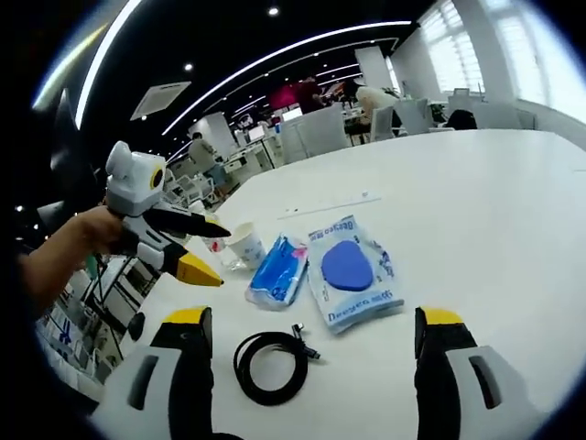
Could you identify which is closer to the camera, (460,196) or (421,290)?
(421,290)

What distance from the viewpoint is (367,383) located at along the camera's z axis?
152 mm

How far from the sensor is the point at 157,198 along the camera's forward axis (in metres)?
0.160

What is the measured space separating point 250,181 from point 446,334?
2.807ft

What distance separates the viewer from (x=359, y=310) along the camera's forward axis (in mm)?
218

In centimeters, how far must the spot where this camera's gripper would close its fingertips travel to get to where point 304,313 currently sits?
14.5

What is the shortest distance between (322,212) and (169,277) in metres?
0.418

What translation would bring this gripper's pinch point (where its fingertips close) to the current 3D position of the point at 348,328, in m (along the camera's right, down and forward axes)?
(0.040, 0.079, 0.091)

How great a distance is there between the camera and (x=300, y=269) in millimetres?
310

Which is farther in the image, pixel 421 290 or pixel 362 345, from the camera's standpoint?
pixel 421 290

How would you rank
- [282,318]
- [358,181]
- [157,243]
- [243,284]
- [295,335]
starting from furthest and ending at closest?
[358,181], [243,284], [282,318], [295,335], [157,243]

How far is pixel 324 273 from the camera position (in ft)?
0.917

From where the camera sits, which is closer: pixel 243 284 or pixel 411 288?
pixel 411 288

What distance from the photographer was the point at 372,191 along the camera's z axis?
50.3cm

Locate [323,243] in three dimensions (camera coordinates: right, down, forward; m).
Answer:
(0.028, 0.035, 0.344)

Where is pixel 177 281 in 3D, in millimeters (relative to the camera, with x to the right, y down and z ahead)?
(-300, 134, 356)

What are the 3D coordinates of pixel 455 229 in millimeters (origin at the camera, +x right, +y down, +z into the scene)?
(296, 12, 306)

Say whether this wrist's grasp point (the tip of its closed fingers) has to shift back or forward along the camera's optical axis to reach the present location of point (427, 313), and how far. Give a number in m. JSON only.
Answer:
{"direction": "back", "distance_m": 0.044}

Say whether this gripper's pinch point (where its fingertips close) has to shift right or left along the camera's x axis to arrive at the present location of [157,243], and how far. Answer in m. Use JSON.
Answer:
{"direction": "left", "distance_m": 0.137}

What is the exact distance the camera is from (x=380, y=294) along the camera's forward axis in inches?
9.11

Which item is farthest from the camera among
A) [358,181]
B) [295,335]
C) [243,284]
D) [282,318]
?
[358,181]

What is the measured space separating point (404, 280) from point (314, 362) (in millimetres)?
171

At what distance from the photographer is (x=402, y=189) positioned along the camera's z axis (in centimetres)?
47.7

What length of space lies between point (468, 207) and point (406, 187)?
0.613 feet

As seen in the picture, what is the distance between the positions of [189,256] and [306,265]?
0.214 m

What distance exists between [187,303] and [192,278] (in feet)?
0.781

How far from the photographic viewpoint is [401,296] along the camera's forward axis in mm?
220
